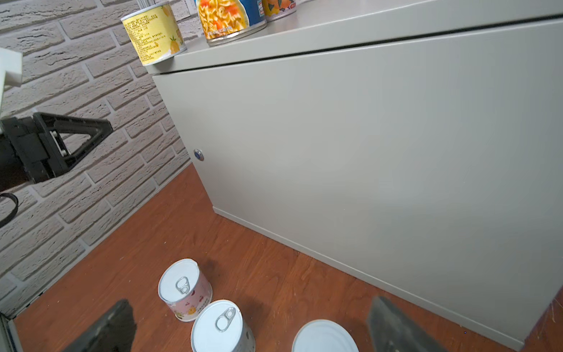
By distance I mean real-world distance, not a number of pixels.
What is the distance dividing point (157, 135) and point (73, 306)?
1.680 ft

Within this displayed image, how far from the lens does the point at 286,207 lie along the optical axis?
1.343 feet

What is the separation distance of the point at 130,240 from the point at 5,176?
1.380 ft

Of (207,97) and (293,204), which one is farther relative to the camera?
(293,204)

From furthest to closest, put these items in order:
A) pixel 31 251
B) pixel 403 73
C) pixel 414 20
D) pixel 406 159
1. pixel 31 251
2. pixel 406 159
3. pixel 403 73
4. pixel 414 20

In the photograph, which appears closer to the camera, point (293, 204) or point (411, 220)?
point (411, 220)

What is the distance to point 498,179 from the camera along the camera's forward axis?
218mm

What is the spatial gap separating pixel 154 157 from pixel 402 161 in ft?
2.566

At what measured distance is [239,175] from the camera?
436 millimetres

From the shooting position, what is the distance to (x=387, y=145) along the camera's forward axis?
0.250m

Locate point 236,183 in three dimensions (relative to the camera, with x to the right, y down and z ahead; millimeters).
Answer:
(-90, 13, 459)

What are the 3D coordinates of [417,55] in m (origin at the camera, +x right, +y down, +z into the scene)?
(0.099, -0.084, 0.194)

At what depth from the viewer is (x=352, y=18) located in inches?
7.90

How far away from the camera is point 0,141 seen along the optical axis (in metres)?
0.211

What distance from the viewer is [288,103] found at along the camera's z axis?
0.283m

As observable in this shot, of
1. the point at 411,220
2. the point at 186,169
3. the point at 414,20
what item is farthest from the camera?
the point at 186,169

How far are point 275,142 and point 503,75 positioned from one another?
0.721 ft

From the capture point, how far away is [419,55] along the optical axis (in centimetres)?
19.4

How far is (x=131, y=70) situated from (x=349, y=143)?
28.90 inches

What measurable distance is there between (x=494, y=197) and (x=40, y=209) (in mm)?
848

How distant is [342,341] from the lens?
0.292 m

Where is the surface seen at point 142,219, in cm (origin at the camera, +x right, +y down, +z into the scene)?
(-40.0, 11.6, 65.0)

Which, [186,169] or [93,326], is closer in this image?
[93,326]
